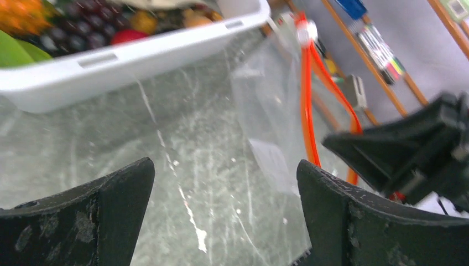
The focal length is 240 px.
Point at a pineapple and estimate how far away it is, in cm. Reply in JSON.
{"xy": [25, 14], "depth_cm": 29.2}
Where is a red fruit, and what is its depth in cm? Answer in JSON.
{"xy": [128, 35], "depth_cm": 35.9}
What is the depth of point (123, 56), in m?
0.264
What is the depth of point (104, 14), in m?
0.333
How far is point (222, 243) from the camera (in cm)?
39.7
